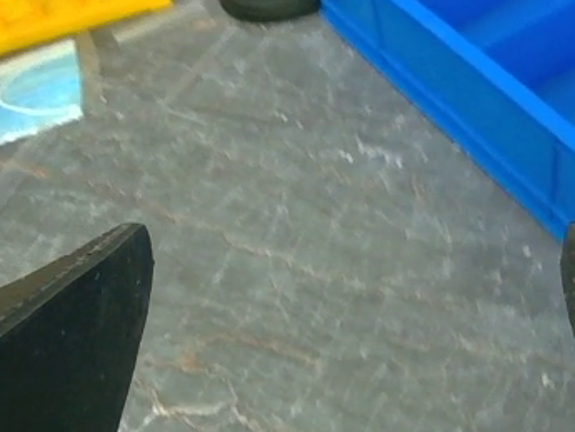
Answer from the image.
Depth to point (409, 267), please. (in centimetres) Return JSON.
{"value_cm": 38.4}

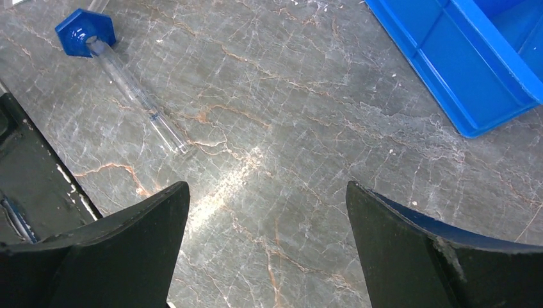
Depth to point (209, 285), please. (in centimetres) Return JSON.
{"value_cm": 23.6}

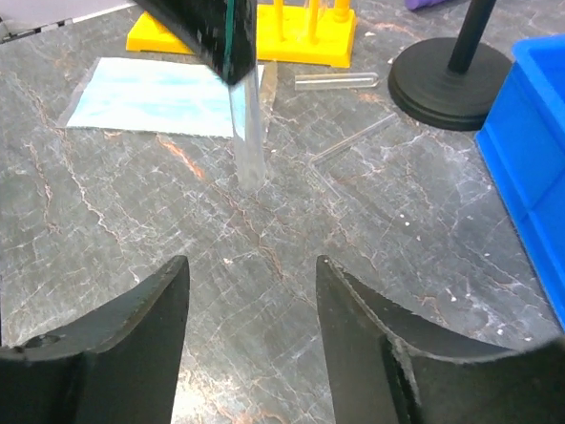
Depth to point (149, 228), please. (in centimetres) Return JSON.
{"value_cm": 30.8}

